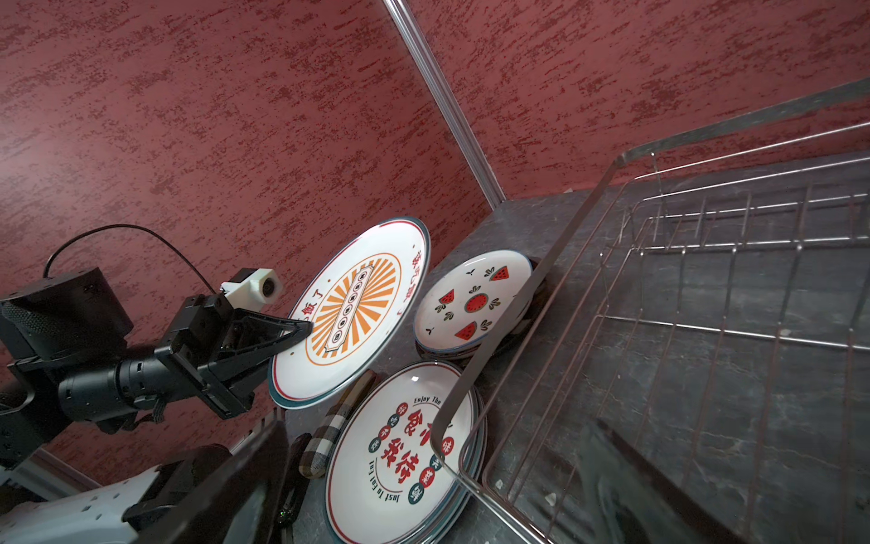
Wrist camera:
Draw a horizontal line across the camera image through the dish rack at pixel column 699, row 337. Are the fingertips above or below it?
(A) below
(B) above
A
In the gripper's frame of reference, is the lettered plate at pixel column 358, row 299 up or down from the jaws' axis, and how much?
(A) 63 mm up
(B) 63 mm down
B
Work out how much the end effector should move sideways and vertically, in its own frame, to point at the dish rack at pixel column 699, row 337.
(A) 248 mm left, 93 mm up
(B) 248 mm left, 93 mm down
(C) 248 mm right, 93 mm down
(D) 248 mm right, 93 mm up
C
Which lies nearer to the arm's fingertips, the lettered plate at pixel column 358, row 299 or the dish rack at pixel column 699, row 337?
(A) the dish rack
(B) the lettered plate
B
